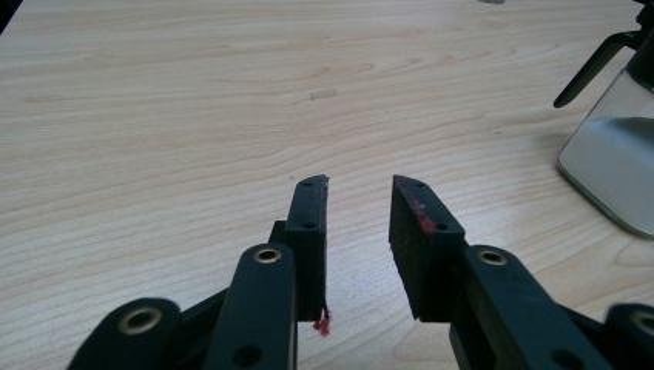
Question: Give the depth of the surface at 25,40 relative to the camera.
a. 14.6 centimetres b. 27.7 centimetres c. 52.4 centimetres d. 7.7 centimetres
Answer: b

Question: Let me know whether the surface at 162,196 is farther from the camera than 12 centimetres.
a. No b. Yes
Answer: b

Question: In this picture, how far from the camera is the surface at 255,269?
a. 0.9 centimetres b. 1.8 centimetres c. 3.5 centimetres d. 6.6 centimetres
Answer: d

